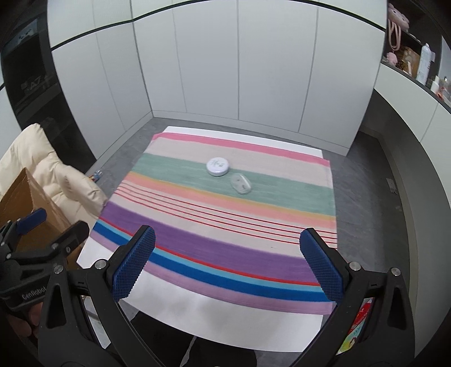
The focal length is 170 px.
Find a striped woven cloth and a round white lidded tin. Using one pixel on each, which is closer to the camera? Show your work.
Striped woven cloth: at (225, 226), depth ≈ 34.9 cm
Round white lidded tin: at (217, 166), depth ≈ 43.9 cm
Compare the depths: 34.9 < 43.9
Closer to the camera: striped woven cloth
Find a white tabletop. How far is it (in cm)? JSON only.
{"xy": [225, 319], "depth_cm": 22.7}
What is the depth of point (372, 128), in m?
1.296
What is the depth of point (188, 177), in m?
0.438
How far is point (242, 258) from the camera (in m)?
0.303
